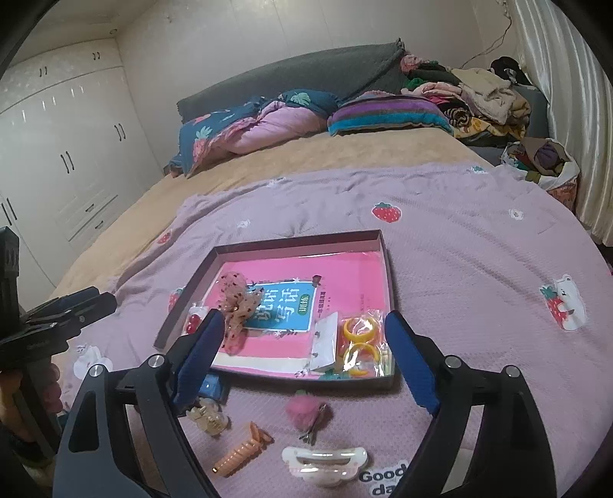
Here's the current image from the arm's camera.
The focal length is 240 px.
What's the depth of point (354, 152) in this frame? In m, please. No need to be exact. Approximately 0.79 m.
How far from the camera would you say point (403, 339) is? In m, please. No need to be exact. Approximately 0.10 m.
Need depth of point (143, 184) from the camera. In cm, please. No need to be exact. Approximately 221 cm.
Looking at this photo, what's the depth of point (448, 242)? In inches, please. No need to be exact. Approximately 13 in.
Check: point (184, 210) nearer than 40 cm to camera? No.
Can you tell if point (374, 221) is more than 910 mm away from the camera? No.
